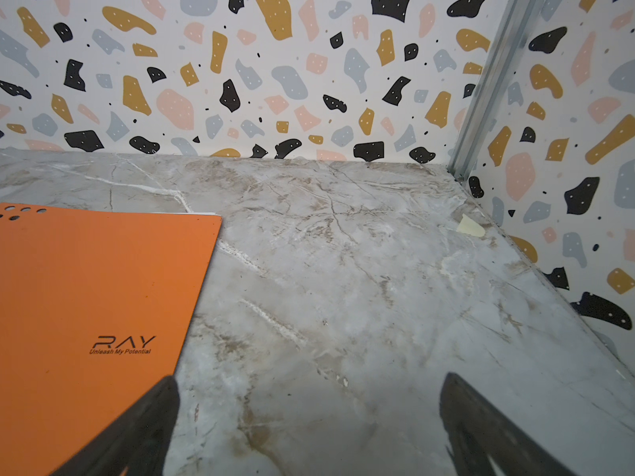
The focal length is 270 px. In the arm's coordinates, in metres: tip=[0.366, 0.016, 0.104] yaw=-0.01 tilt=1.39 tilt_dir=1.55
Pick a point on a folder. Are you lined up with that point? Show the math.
Folder: pixel (110, 294)
Going straight down, the gripper lands at: (298, 469)
Offset right in the picture ≈ -0.165 m
Offset up in the picture ≈ 0.111 m
Picture right, in the arm's axes = (cos(yaw), sin(yaw)) = (cos(-0.01), sin(-0.01)) = (1.000, -0.010)
Picture up, in the arm's axes = (-sin(yaw), cos(yaw)) = (0.010, 1.000)
Move = offset right · picture right + offset up · picture up = -0.165 · (1.000, -0.010) + 0.111 · (0.010, 1.000) = (-0.164, 0.113) m
New position = tip + move = (0.366, 0.016) + (-0.164, 0.113) = (0.202, 0.129) m
Length of the move = √((-0.164)² + 0.113²) = 0.199 m
Lined up (within 0.02 m)? 0.199 ≥ 0.02, so no
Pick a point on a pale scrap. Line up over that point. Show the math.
Pale scrap: pixel (470, 227)
Going straight down, the gripper lands at: (298, 469)
Offset right in the picture ≈ 0.205 m
Offset up in the picture ≈ 0.219 m
Picture right, in the arm's axes = (cos(yaw), sin(yaw)) = (cos(-0.01), sin(-0.01)) = (1.000, -0.010)
Picture up, in the arm's axes = (-sin(yaw), cos(yaw)) = (0.010, 1.000)
Move = offset right · picture right + offset up · picture up = 0.205 · (1.000, -0.010) + 0.219 · (0.010, 1.000) = (0.207, 0.217) m
New position = tip + move = (0.366, 0.016) + (0.207, 0.217) = (0.573, 0.233) m
Length of the move = √(0.207² + 0.217²) = 0.300 m
Lined up to begin with (within 0.02 m)? 0.300 ≥ 0.02, so no
